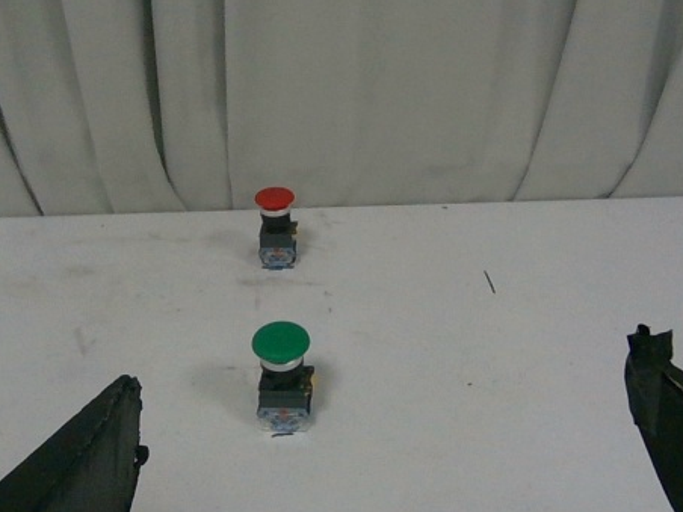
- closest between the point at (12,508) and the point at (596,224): The point at (12,508).
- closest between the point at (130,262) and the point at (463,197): The point at (130,262).
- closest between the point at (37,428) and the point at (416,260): The point at (37,428).
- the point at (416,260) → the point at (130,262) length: 30 centimeters.
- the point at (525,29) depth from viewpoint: 59 centimeters.
